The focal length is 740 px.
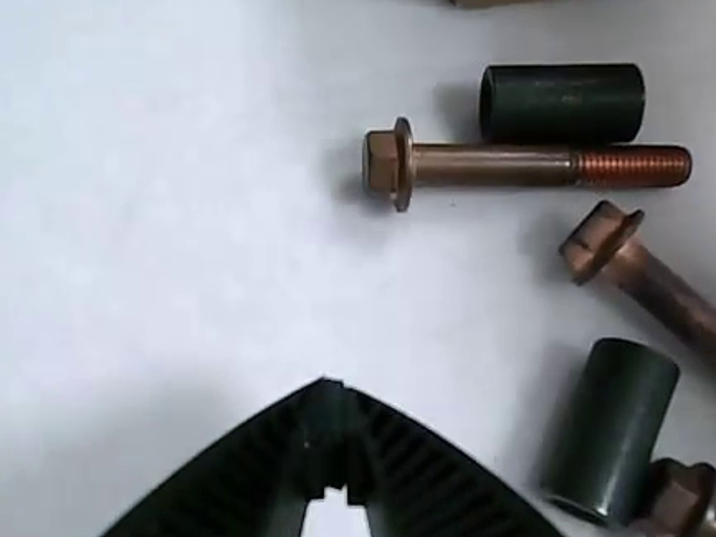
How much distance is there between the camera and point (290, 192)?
0.17 metres

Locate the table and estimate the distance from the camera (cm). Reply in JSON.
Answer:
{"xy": [71, 149], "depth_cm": 17.3}

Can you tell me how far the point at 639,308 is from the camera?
0.531 feet

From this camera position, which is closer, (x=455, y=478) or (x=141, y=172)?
(x=455, y=478)

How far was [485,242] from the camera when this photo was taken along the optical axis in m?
0.17

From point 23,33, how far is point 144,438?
103mm

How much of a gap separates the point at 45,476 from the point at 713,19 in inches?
7.43

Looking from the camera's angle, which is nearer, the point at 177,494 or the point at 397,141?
the point at 177,494

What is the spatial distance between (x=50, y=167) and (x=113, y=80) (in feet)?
0.09

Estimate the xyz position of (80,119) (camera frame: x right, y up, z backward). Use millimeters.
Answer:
(-64, 34, -176)

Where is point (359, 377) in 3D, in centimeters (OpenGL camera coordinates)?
(0.0, -2.3, -15.6)

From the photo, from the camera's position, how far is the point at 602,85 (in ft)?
0.54

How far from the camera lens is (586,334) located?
0.16m

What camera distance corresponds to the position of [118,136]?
174mm

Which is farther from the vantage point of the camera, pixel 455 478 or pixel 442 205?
pixel 442 205

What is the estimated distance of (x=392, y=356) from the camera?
15.7 centimetres

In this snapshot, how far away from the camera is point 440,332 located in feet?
0.52

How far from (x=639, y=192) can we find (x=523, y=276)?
35mm
